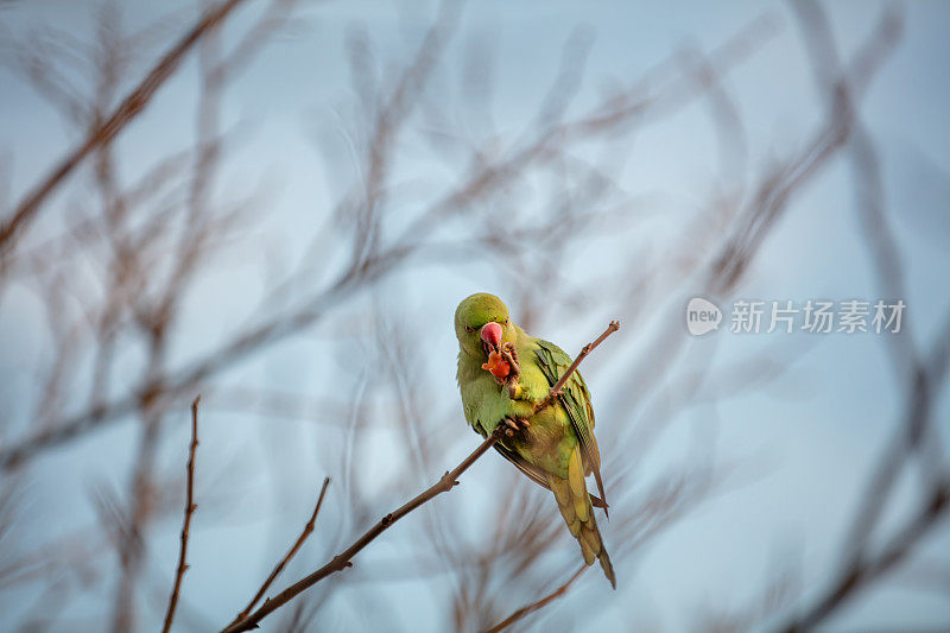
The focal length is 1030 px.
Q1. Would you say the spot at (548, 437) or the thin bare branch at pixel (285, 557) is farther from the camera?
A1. spot at (548, 437)

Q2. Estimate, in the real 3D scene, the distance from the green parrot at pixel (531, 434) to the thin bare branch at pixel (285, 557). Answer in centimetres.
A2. 32.0

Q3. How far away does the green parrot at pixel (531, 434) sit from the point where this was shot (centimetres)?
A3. 108.4

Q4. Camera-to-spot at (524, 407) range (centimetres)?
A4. 105.7

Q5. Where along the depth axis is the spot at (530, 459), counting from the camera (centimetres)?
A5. 110.9

